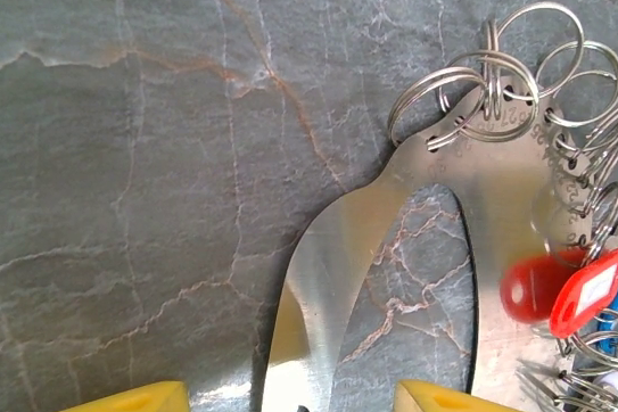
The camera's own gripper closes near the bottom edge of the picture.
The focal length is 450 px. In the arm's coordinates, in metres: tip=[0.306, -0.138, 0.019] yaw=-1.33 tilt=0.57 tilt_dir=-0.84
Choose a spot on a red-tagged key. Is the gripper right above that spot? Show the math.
Red-tagged key: at (588, 290)
Where the gripper would land: (267, 378)
Gap right in the picture ~ 0.108 m
Gap up in the picture ~ 0.007 m
Picture right, in the arm's axes = (cos(yaw), sin(yaw)) = (cos(-1.33), sin(-1.33)) = (0.238, -0.971)
Picture up, in the arm's axes = (-sin(yaw), cos(yaw)) = (0.971, 0.238)
Move = gap right * picture right + gap up * picture up = 0.108 * (0.238, -0.971) + 0.007 * (0.971, 0.238) = (0.033, -0.103) m
Goal = tip + move = (0.306, -0.138) + (0.033, -0.103) = (0.339, -0.241) m
Length of the move = sqrt(0.033**2 + (-0.103)**2) = 0.108 m
Lined up (within 0.02 m)? 0.108 >= 0.02, so no
